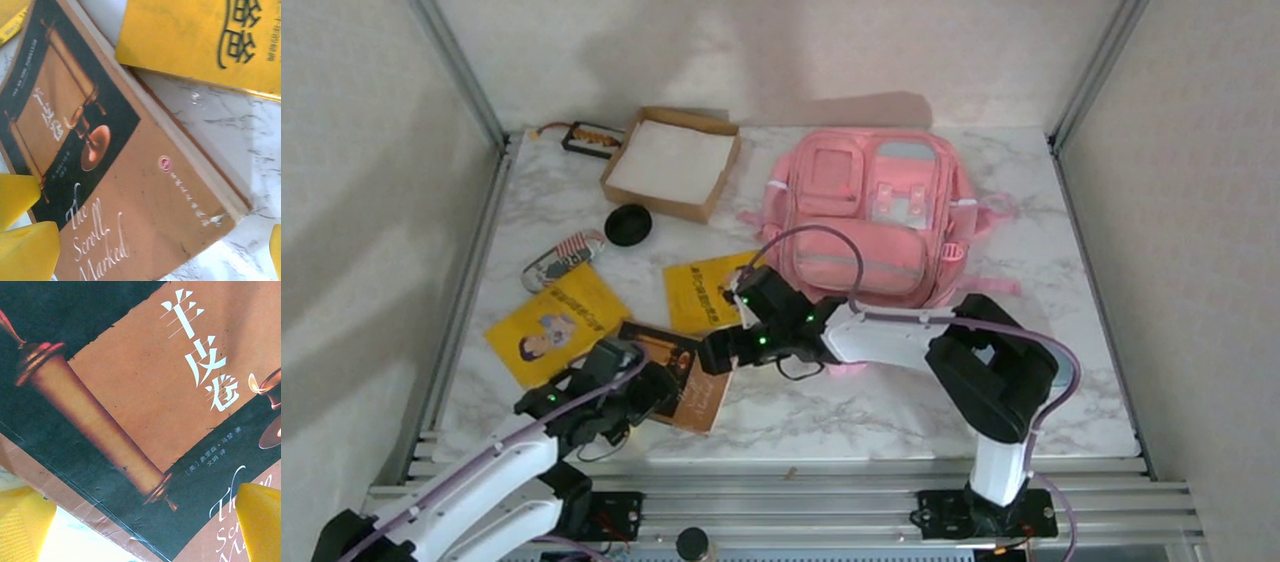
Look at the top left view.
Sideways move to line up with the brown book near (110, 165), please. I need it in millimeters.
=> left by 32 millimeters
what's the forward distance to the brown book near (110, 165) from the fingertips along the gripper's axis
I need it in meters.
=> roughly 0.050 meters
